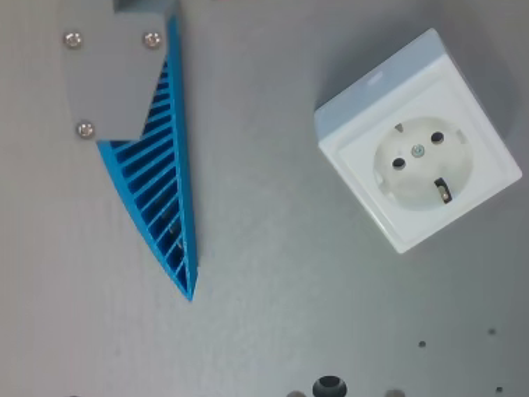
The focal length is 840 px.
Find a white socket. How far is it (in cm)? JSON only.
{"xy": [408, 137], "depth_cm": 34.6}
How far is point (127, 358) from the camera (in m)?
0.431
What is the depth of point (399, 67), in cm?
34.4
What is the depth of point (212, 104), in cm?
37.2
